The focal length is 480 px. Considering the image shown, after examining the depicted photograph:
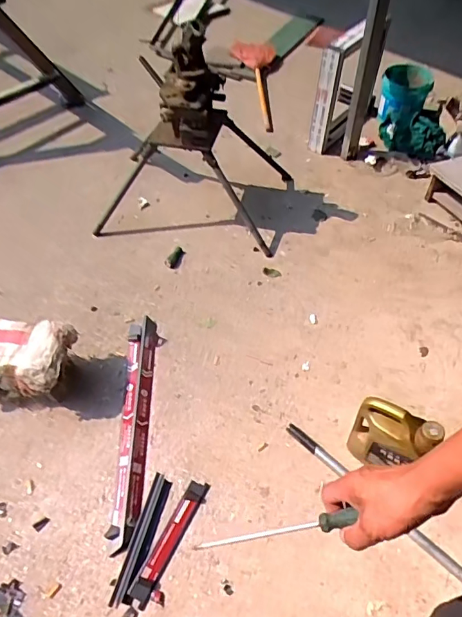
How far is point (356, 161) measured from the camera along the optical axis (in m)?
2.111

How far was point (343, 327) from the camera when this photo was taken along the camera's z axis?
1.581 metres

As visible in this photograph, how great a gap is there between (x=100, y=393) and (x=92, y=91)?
149.5 cm

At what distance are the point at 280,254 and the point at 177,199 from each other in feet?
1.625

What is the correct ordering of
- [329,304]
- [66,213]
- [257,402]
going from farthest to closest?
[66,213], [329,304], [257,402]

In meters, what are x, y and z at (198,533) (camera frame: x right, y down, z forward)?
(-0.081, 0.559, 1.184)

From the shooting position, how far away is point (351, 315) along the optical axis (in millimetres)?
1603

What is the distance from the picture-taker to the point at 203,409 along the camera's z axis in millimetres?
1396

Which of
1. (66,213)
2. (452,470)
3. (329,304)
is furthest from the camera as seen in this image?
(66,213)

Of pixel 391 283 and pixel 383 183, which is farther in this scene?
pixel 383 183

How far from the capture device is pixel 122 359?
1.473 m

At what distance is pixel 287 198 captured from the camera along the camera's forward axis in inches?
77.57

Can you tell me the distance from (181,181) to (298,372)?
969 mm

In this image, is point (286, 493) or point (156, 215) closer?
point (286, 493)

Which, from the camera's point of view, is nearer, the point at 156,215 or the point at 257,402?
the point at 257,402

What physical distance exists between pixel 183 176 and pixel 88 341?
0.846 m

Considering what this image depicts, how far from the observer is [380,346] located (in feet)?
5.061

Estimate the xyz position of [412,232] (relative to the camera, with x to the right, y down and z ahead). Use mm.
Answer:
(705, -293, 1850)

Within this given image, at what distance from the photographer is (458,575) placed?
44.10 inches

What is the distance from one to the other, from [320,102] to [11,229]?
4.291 ft

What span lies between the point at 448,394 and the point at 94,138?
1.773 metres

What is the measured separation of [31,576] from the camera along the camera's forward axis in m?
1.124

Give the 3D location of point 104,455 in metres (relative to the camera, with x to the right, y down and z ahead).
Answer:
(-0.343, 0.397, 1.292)
